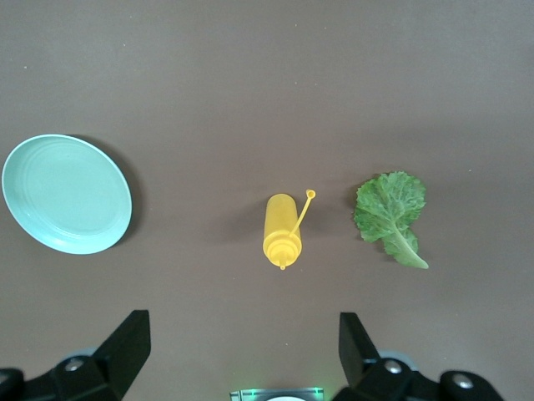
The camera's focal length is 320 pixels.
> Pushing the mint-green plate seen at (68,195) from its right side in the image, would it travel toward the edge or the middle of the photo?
The edge
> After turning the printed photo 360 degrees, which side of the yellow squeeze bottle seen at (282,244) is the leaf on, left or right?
Right
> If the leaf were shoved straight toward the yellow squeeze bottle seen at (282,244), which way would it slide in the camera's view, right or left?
Left
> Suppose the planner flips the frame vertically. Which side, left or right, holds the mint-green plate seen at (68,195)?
Left
